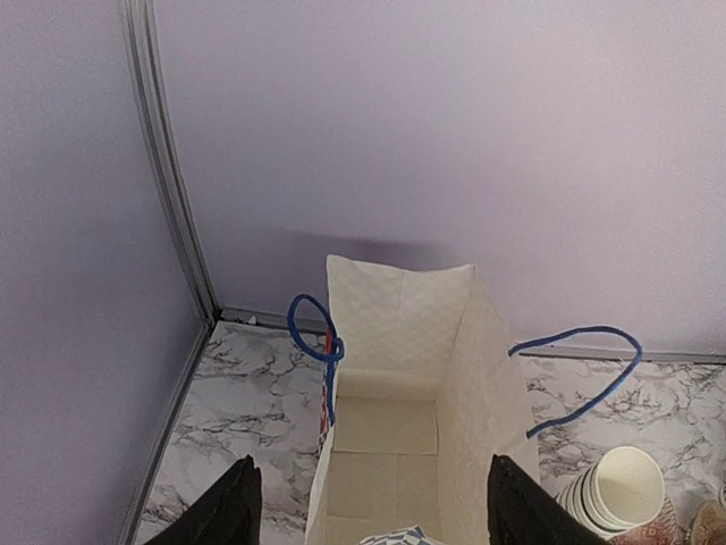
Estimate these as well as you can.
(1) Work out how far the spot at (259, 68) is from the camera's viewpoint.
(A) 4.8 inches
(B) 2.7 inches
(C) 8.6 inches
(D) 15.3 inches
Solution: (D)
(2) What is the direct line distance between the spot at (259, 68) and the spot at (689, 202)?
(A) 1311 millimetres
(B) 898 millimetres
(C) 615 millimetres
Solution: (C)
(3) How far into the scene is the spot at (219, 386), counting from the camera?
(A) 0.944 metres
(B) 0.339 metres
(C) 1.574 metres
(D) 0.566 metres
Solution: (D)
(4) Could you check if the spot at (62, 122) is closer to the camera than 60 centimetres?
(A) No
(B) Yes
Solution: (B)
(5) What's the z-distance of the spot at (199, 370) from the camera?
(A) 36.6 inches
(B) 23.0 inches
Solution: (B)
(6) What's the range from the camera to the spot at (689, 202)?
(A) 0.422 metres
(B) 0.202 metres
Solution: (A)
